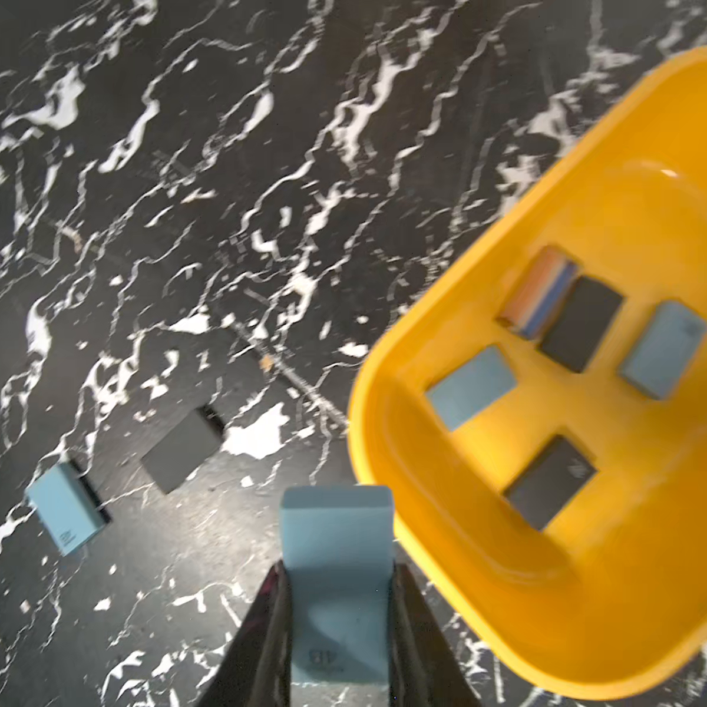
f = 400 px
**Question:** If this photo were printed on thin paper and viewed through the back against a light, would the dark eraser at pixel (568, 344) appear to the right or left of the blue eraser at pixel (70, 516)?
**Answer:** left

**Question:** If the arm on the image's left takes whichever of the two is further left, which does it take, the blue eraser at pixel (70, 516) or the black eraser at pixel (561, 469)?
**Answer:** the blue eraser

**Question:** If I flick the black eraser at pixel (561, 469) sideways toward whichever left-or-right border of the image is farthest, does it go left or right?
**Answer:** left

**Question:** Reading the picture upward from its lower edge, which comes last, the dark eraser at pixel (568, 344) or the blue eraser at pixel (70, 516)?
**Answer:** the dark eraser

